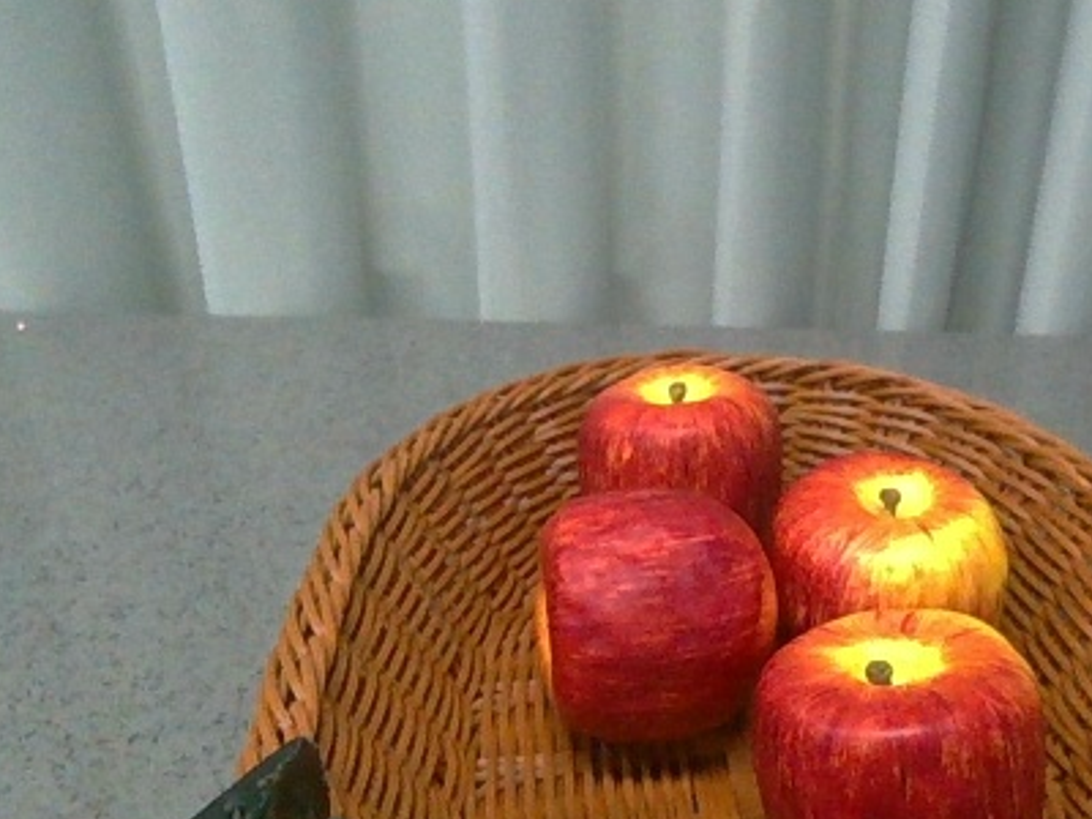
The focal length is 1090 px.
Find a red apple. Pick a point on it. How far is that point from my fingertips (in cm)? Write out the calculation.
Where the fingertips would meet: pixel (760, 751), depth: about 10.2 cm
Red apple: pixel (681, 424), depth: about 34.0 cm
Forward = object depth - fingertip depth = 34.0 - 10.2 = 23.8 cm
Right of the fingertips: about -0.4 cm
Down from the fingertips: about -5.2 cm
Straight-line distance = sqrt(forward^2 + right^2 + down^2) = sqrt(23.8^2 + (-0.4)^2 + (-5.2)^2) = 24.4 cm
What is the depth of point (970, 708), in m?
0.232
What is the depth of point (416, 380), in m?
0.570
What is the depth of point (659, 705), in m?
0.280
